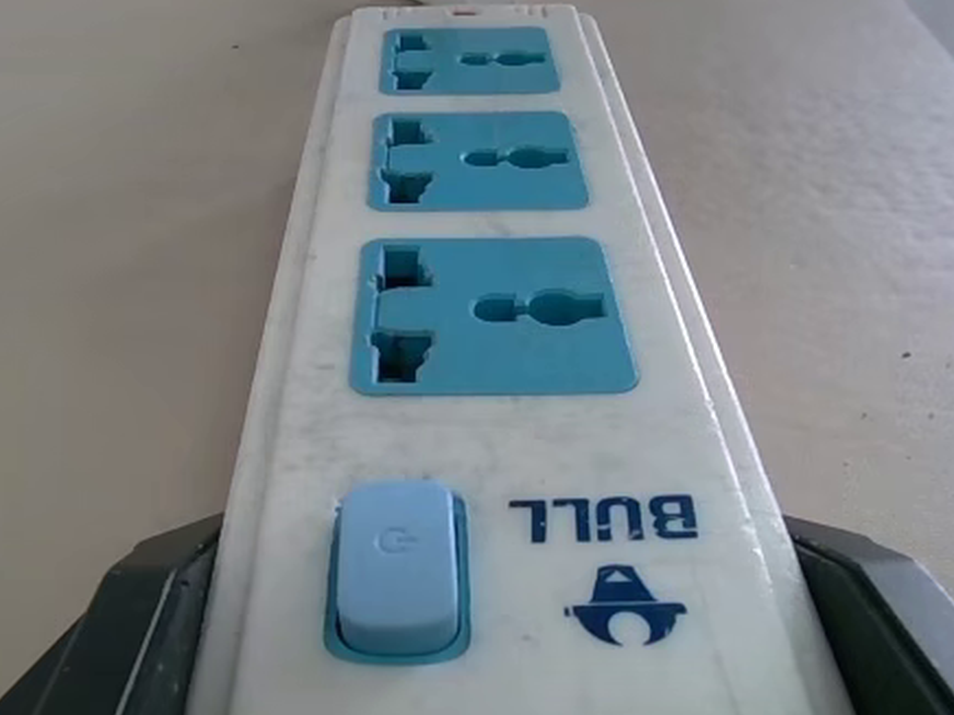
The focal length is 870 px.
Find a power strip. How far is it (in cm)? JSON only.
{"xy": [515, 654], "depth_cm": 7.4}
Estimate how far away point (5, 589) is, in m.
0.12
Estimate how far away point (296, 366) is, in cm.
10.2
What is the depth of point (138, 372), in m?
0.15
